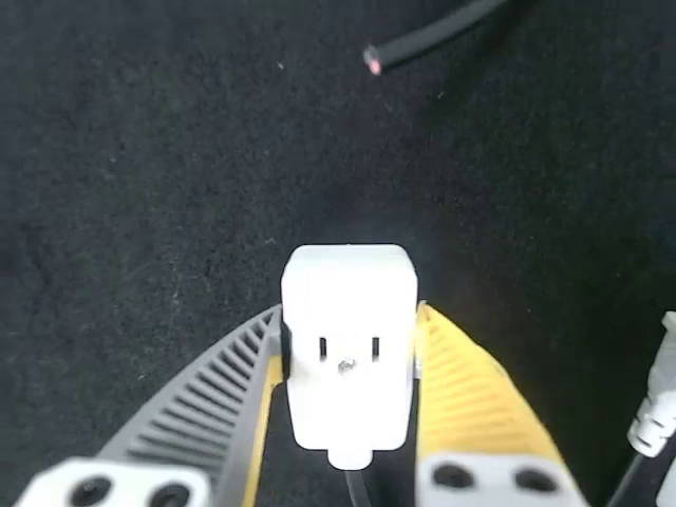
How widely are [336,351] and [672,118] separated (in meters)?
0.103

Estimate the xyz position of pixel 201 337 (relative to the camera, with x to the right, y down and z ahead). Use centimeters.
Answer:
(-3.4, 2.4, 13.1)

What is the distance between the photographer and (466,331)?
13.3 centimetres

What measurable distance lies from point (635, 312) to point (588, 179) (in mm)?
40

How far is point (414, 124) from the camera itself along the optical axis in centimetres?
12.0

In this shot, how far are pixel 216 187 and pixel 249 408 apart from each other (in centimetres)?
5.6

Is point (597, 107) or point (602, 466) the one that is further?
point (602, 466)

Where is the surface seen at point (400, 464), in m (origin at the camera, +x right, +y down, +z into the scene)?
(0.022, 0.063, 0.142)

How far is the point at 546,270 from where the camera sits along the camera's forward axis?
0.129 meters

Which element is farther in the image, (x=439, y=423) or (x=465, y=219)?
(x=465, y=219)

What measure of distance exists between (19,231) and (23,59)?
4.2cm

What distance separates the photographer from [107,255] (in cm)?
12.5

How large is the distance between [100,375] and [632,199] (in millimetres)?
149

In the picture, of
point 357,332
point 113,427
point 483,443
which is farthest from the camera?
point 113,427

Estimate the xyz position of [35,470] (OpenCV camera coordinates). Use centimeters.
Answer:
(-8.4, 6.4, 13.9)

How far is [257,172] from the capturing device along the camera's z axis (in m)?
0.121

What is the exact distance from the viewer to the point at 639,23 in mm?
116

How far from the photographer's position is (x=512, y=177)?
0.124 m

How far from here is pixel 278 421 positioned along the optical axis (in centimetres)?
13.7

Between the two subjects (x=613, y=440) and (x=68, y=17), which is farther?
(x=613, y=440)

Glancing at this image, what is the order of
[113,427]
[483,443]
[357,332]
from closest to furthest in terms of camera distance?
[483,443] → [357,332] → [113,427]

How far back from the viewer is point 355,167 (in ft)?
0.399

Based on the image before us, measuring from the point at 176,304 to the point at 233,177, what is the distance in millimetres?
37
